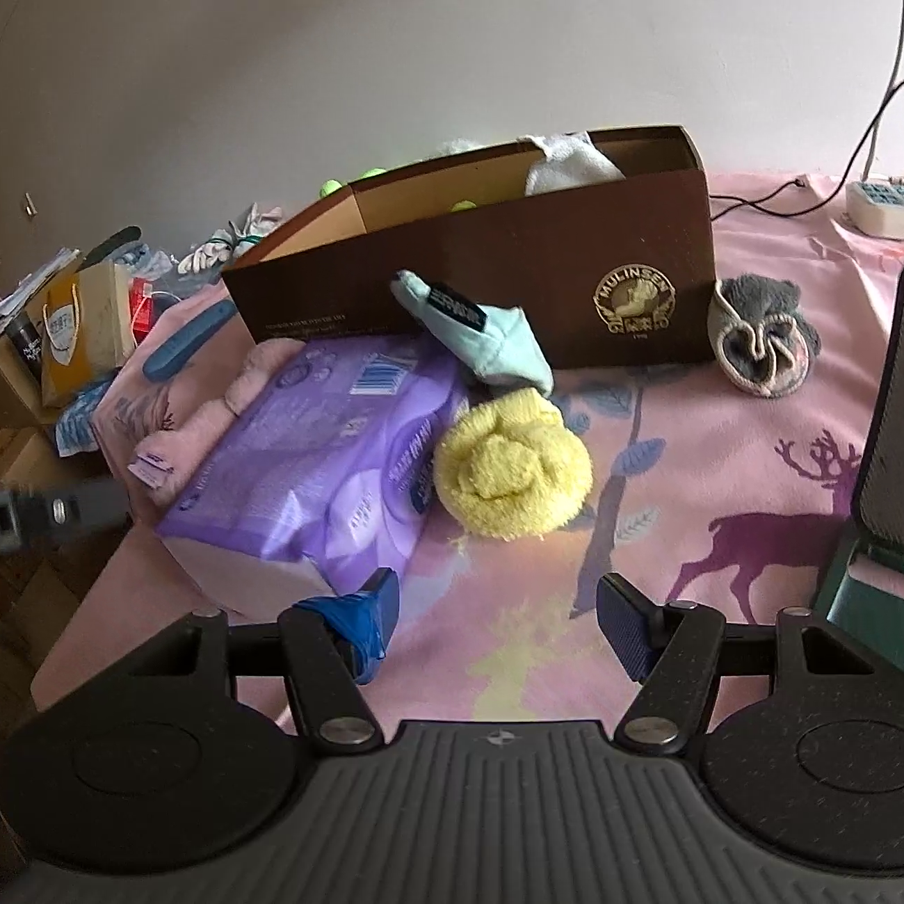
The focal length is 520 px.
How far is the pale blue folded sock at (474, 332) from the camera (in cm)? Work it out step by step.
True size ~ 2.8 cm
Edge pixels: (453, 355), (499, 307)
Size in pixels = sqrt((499 - 453)**2 + (355 - 307)**2) = 66 px
Depth = focal length * true size / size in pixels = 520 * 2.8 / 66 = 22.1 cm
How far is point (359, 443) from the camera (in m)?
0.198
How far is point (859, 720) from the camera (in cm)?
4.9
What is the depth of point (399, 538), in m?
0.213
